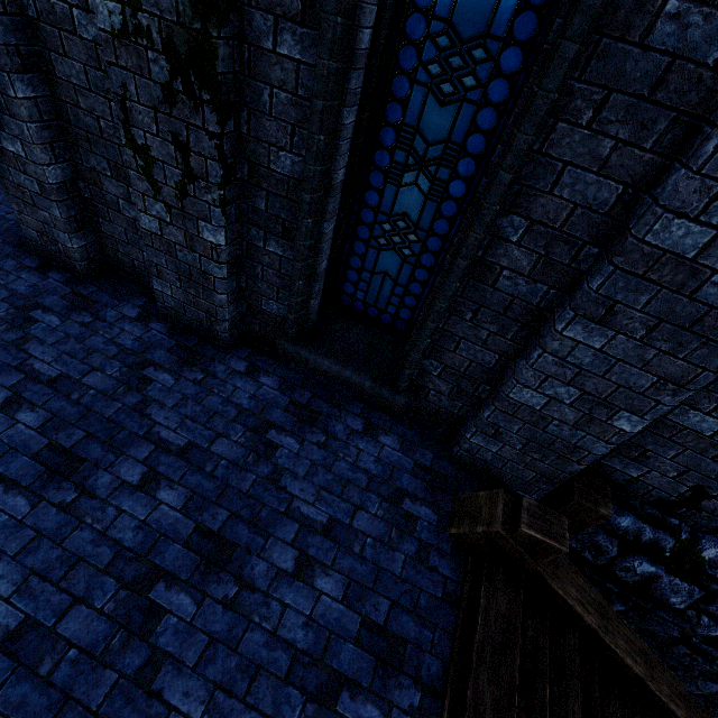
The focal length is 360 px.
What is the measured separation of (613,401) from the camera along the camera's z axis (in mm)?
2756

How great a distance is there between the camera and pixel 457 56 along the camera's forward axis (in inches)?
96.0

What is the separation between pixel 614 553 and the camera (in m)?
3.62

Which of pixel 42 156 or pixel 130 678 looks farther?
pixel 42 156

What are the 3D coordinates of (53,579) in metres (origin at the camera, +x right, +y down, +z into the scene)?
(-2.13, 1.53, 2.50)

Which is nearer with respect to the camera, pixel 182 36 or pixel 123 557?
pixel 182 36

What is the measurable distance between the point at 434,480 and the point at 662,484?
6.97ft

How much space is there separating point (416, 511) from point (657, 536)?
2.41 meters

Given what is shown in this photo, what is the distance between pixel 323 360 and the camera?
3.73 meters

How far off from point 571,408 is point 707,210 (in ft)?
5.23

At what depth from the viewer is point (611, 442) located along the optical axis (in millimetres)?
2992

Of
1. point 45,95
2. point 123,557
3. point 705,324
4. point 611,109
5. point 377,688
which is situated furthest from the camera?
point 45,95

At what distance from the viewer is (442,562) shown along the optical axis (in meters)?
3.18

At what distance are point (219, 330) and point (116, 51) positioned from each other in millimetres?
2422

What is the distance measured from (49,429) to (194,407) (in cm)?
117

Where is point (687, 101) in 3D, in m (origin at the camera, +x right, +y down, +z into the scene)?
(1.70, -1.34, 1.87)

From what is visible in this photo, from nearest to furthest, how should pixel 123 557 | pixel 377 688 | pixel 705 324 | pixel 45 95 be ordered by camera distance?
pixel 705 324, pixel 377 688, pixel 123 557, pixel 45 95

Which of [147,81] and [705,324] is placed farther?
[147,81]

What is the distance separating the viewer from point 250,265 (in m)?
3.70

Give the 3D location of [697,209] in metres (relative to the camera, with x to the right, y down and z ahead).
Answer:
(1.78, -0.79, 1.89)

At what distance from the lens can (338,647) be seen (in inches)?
103

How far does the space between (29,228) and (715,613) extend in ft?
27.9

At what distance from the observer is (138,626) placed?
2436 millimetres
